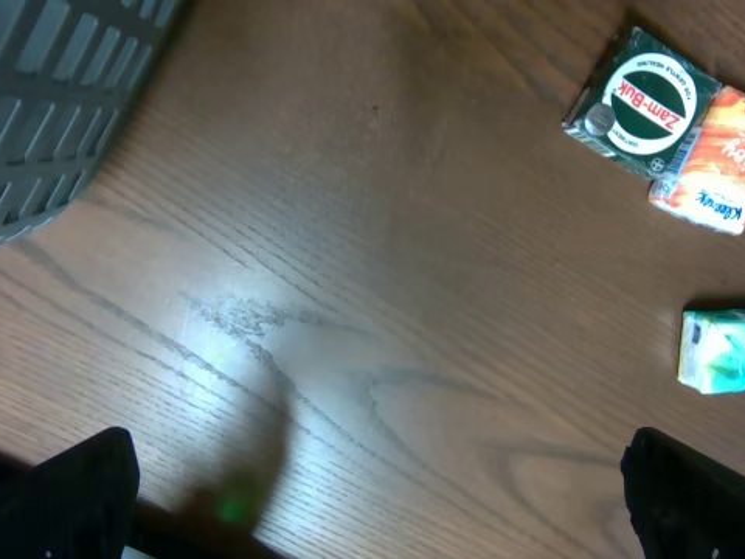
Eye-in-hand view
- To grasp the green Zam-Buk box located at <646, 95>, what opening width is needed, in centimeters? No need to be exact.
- Approx. 7 centimeters.
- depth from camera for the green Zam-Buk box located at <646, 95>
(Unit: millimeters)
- Approx. 287 millimeters.
